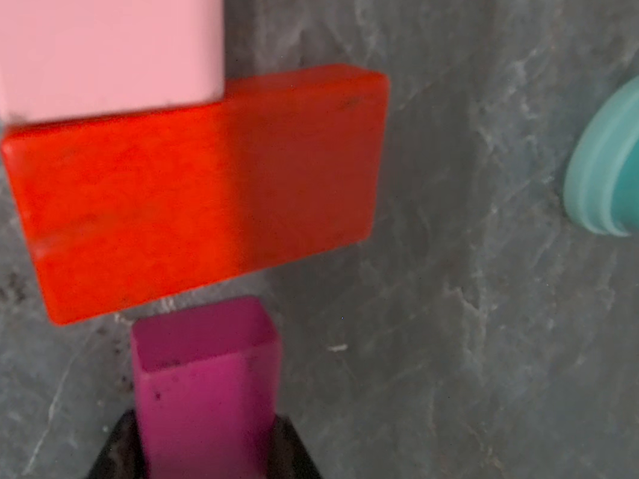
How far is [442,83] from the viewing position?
0.096 meters

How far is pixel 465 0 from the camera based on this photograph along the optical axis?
90 mm

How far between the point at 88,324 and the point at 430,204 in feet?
0.275

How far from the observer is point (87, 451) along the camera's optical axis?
0.278 ft

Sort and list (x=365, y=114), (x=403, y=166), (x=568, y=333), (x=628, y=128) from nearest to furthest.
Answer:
(x=365, y=114) < (x=403, y=166) < (x=628, y=128) < (x=568, y=333)

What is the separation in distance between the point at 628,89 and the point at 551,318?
0.248 feet

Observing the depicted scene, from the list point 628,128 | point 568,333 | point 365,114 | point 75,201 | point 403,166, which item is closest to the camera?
point 75,201

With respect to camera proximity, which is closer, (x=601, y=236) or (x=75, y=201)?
(x=75, y=201)

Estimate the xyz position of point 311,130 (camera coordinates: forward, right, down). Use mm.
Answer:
(63, -2, -16)

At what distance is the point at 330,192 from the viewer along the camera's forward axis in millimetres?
71

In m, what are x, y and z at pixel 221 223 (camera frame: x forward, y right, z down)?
(0.061, -0.015, -0.002)

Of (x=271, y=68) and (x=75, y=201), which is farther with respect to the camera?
(x=271, y=68)

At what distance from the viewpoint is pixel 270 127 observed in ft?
0.195

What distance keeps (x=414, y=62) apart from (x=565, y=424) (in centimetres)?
19.3

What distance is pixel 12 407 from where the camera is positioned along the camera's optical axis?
0.230ft

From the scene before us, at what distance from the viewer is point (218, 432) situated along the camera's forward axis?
79mm

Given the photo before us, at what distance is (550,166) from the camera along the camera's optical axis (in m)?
0.130

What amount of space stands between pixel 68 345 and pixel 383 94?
0.071 meters

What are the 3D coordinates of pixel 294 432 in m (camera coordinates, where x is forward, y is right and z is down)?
(0.091, -0.007, 0.038)

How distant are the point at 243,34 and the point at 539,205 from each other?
0.337ft

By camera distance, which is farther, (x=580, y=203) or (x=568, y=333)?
(x=568, y=333)

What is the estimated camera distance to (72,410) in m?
0.078

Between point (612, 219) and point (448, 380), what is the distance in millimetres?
64
